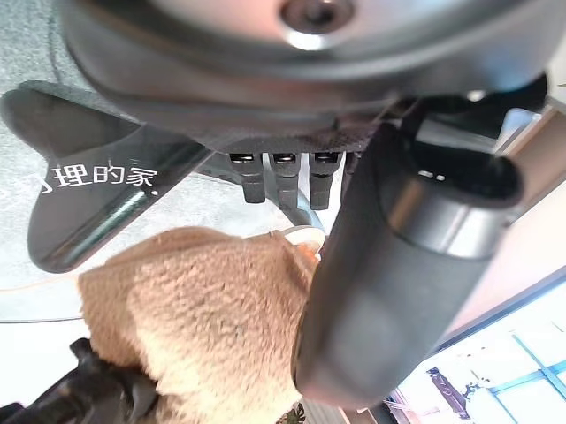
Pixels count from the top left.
> Can you see whether the spot at pixel [312, 144] or the spot at pixel [454, 304] is farther from the camera?
The spot at pixel [312, 144]
> Report the point-to-point distance between the spot at pixel [235, 132] and the spot at pixel [392, 313].
Around 2.4 inches
> Relative to the spot at pixel [368, 232], how far back does the spot at pixel [139, 155] sit?
Around 9.4 inches
> So how far away from us is the spot at pixel [392, 313] in this picture?
Around 2.5 inches
> What's the distance to the spot at pixel [235, 132] from the camera position?
Around 2.9 inches
> Need depth of the spot at pixel [217, 114] from the camera.
Around 2.5 inches
